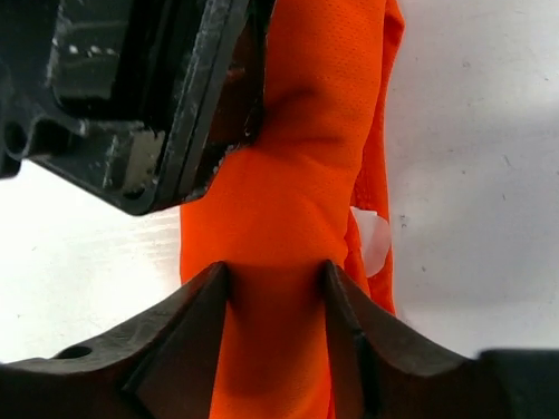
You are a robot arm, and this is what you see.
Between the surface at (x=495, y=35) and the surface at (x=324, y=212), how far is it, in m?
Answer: 0.094 m
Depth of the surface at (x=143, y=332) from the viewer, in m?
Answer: 0.088 m
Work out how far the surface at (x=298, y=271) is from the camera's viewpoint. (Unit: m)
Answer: 0.137 m
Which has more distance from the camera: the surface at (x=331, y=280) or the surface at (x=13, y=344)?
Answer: the surface at (x=13, y=344)
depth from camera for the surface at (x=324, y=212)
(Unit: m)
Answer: 0.139 m
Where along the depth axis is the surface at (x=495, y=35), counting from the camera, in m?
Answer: 0.159 m
